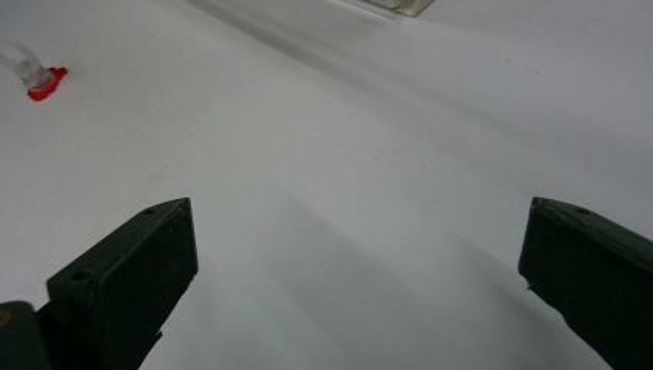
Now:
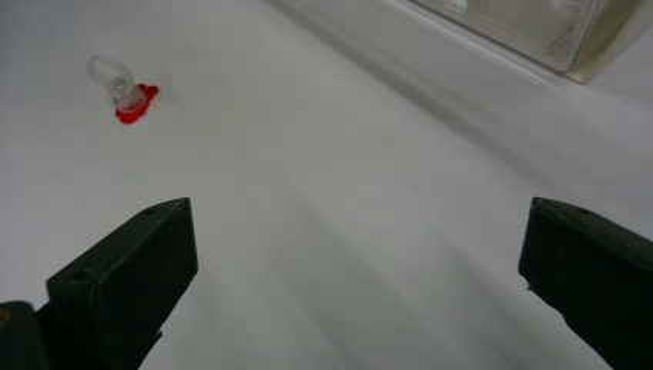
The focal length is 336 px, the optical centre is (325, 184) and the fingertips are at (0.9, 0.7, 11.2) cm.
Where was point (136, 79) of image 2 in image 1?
[44, 62]
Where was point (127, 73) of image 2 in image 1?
[31, 55]
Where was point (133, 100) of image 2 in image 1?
[41, 80]
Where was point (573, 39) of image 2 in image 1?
out of view
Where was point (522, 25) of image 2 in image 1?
out of view
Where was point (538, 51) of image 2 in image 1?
out of view
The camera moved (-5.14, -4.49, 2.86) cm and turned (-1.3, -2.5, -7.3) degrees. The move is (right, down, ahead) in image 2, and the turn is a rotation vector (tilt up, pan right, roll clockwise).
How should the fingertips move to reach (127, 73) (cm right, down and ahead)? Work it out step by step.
In image 1: (31, 55)
Lens distortion: small
With the camera's turn undone = (31, 55) rotated by (1.3, 2.5, 7.3) degrees = (72, 16)
Shift in y = 16 − 73 = -57 px
Pixels from centre = 16 − 184 = -168 px
Depth = (focal length × move down − pixels from centre × move ahead) / shift = (336 × (-4.49) − (-168) × 2.86) / (-57) = (-1508.64 − (-480.48)) / (-57) = -1028.16 / (-57) = 18.0 cm
Right of the camera ≈ -10.7 cm
Down from the camera ≈ -6.1 cm
Offset = (right, down, depth) − fingertips = (-10.7, -6.1, 18.0) − (0.9, 0.7, 11.2) = (-11.6, -6.8, 6.8) cm
Is that point where the fingertips would close? no
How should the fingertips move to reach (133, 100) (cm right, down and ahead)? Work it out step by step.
In image 1: (41, 80)
Lens distortion: small
With the camera's turn undone = (41, 80) rotated by (1.3, 2.5, 7.3) degrees = (78, 42)
Shift in y = 42 − 100 = -58 px
Pixels from centre = 42 − 184 = -142 px
Depth = (focal length × move down − pixels from centre × move ahead) / shift = (336 × (-4.49) − (-142) × 2.86) / (-58) = (-1508.64 − (-406.12)) / (-58) = -1102.52 / (-58) = 19.0 cm
Right of the camera ≈ -11.0 cm
Down from the camera ≈ -4.8 cm
Offset = (right, down, depth) − fingertips = (-11.0, -4.8, 19.0) − (0.9, 0.7, 11.2) = (-11.9, -5.5, 7.8) cm
Is that point where the fingertips would close? no
